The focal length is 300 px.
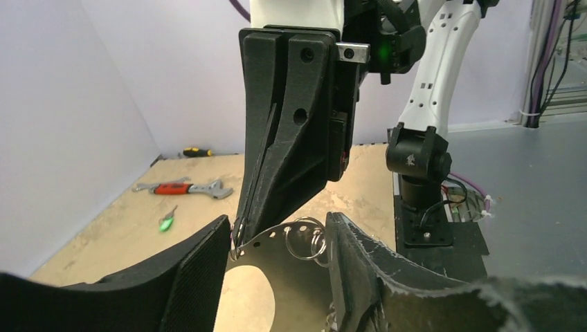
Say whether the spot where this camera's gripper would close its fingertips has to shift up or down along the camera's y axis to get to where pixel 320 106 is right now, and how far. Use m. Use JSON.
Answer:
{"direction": "up", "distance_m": 0.062}

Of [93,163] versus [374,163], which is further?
[93,163]

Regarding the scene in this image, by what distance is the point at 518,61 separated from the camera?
0.616 meters

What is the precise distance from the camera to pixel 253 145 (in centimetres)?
17.0

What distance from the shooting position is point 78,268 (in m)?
0.582

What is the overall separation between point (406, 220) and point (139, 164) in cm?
79.4

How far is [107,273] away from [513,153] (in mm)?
813

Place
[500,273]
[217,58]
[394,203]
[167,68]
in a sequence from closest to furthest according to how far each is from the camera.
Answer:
[500,273] → [394,203] → [217,58] → [167,68]

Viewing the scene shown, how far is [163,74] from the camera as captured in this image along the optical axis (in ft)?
2.714

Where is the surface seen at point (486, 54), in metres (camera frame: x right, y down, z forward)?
(0.399, -0.240, 0.622)

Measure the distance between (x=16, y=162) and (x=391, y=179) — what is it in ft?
2.545

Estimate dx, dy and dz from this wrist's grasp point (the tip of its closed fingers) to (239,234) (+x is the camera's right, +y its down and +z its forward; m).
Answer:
(-0.024, 0.012, 0.013)

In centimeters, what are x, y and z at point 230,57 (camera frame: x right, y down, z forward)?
(-17.1, -28.3, 75.2)

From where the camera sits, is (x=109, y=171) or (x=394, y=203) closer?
(x=394, y=203)

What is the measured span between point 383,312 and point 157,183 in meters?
0.844

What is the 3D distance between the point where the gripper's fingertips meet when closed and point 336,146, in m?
0.073

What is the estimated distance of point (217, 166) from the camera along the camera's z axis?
0.822 meters

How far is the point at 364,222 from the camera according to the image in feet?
1.719

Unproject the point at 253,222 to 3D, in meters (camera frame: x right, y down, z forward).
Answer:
(-0.024, 0.029, 0.162)

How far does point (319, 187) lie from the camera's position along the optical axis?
8.12 inches

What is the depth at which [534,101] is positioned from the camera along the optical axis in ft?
2.042

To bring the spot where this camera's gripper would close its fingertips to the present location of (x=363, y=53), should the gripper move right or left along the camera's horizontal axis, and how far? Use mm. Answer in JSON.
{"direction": "right", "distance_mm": 45}

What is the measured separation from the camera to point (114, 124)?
2.734 feet

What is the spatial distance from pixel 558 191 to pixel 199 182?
0.732 m

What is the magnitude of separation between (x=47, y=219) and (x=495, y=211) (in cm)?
89.7

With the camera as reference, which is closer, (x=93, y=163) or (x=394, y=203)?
(x=394, y=203)

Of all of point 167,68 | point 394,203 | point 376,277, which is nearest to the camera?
point 376,277
